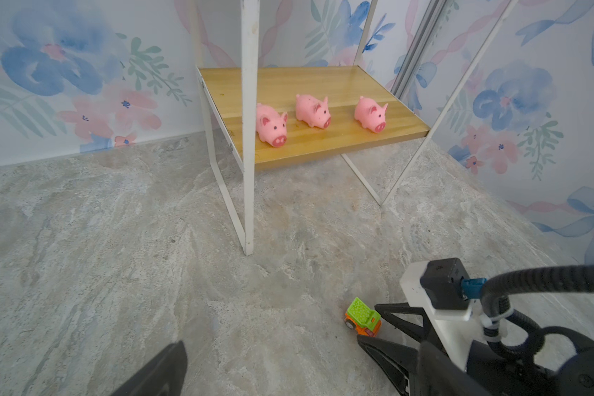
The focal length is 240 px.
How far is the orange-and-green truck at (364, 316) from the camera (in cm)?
30.5
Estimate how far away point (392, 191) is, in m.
0.442
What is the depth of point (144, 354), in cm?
26.9
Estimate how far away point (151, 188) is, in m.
0.401
